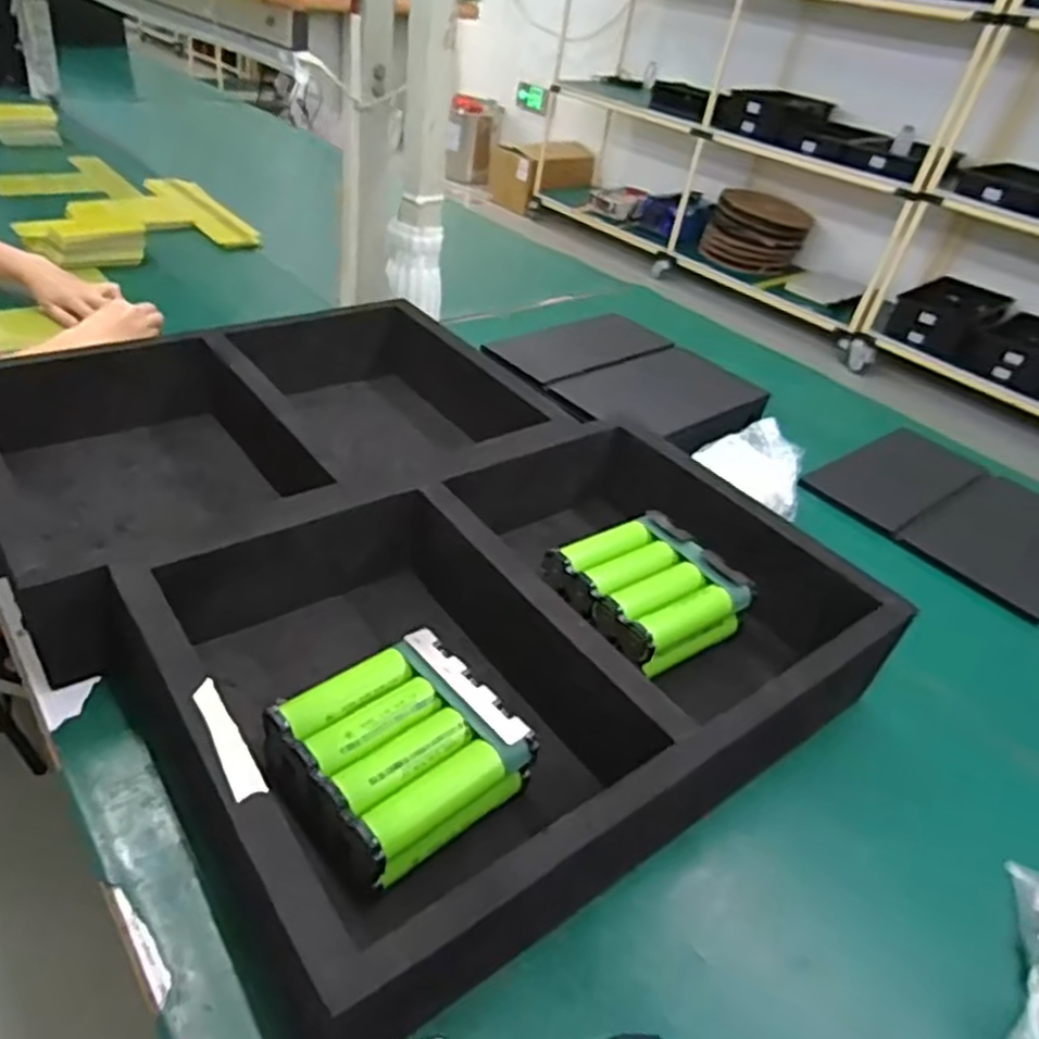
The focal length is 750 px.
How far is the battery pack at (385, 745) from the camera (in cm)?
54.2
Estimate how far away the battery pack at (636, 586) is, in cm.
70.8
